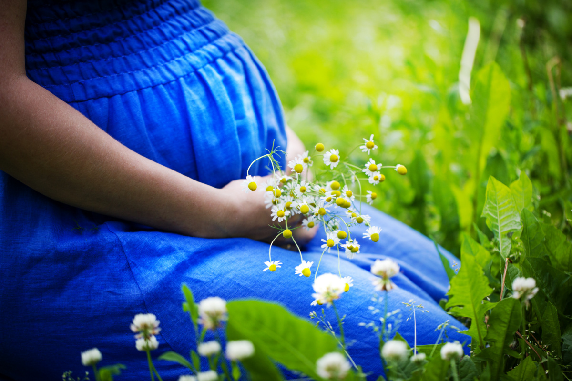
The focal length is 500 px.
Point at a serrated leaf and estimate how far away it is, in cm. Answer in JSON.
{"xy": [470, 295], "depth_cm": 56.1}
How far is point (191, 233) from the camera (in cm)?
66.6
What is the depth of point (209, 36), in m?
0.77
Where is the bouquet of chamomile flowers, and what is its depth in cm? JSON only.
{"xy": [321, 198], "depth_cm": 58.2}
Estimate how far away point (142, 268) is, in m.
0.61
